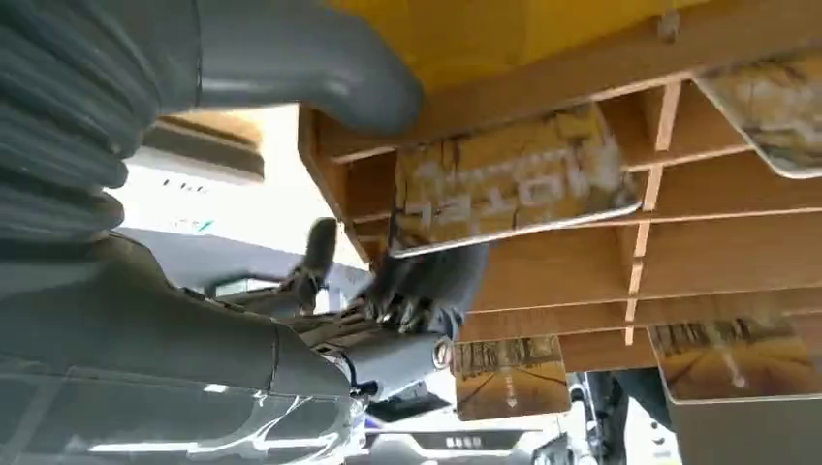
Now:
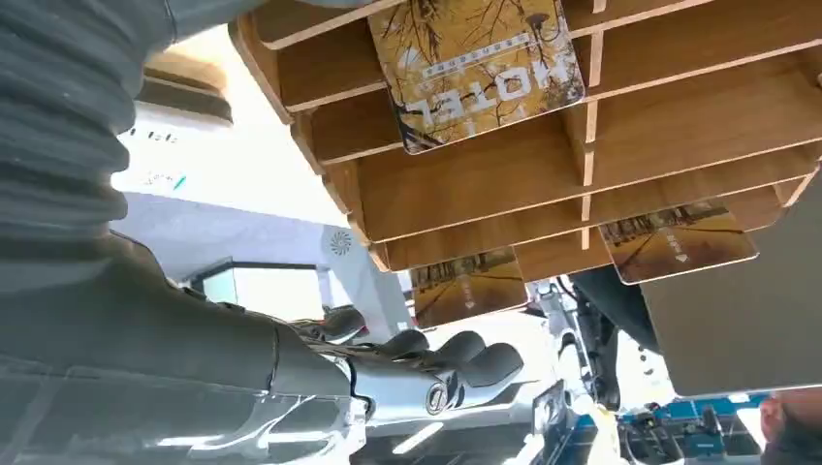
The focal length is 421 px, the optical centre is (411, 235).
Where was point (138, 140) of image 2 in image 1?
[168, 190]
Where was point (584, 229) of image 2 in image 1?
[629, 328]
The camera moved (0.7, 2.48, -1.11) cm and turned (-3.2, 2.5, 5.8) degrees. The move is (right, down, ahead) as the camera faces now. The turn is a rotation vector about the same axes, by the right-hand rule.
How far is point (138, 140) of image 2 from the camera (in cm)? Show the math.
In image 1: (168, 190)
Lens distortion: small
Corrected for the turn = (168, 190) rotated by (3.2, -2.5, -5.8) degrees = (137, 191)
Disparity in y = 191 - 140 = 51 px
Pixels from centre = 191 - 235 = -44 px
Depth = (focal length · move down - pixels from centre · move ahead) / disparity = (421 · 2.48 - (-44) · (-1.11)) / 51 = (1044.08 - 48.84) / 51 = 995.24 / 51 = 19.5 cm
